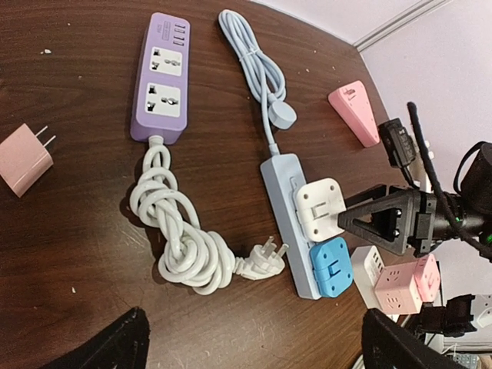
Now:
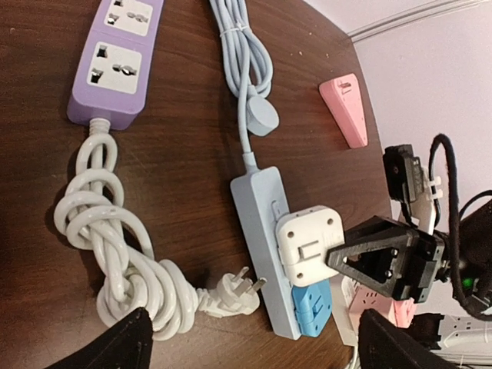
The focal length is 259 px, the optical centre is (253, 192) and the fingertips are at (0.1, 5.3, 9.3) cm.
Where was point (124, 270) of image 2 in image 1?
[180, 236]
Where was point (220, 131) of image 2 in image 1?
[245, 140]
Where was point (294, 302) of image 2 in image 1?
[311, 261]
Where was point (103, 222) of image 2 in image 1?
[165, 200]
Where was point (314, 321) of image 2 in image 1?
[331, 281]
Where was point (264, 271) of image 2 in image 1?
[287, 239]
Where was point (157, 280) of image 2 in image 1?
[204, 243]
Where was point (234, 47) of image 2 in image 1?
[251, 67]
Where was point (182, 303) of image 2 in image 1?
[223, 261]
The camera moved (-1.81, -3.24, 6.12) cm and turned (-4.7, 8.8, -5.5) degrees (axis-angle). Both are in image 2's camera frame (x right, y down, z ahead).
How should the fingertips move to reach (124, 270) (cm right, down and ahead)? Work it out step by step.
Same point in image 1: (180, 236)
Lens distortion: too large to triangulate
Depth by eye ~ 12.9 cm
Right of the camera ~ -7.3 cm
Down from the camera ~ 4.4 cm
Offset = (right, down, depth) - fingertips = (-7.3, 4.4, 12.9) - (0.1, 5.3, 9.3) = (-7.4, -0.9, 3.6) cm
Between the fingers? no
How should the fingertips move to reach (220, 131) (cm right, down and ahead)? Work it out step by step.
Same point in image 1: (245, 140)
Lens distortion: too large to triangulate
Depth by eye ~ 23.5 cm
Right of the camera ~ -3.1 cm
Down from the camera ~ -5.7 cm
Offset = (right, down, depth) - fingertips = (-3.1, -5.7, 23.5) - (0.1, 5.3, 9.3) = (-3.2, -11.0, 14.2) cm
Between the fingers? no
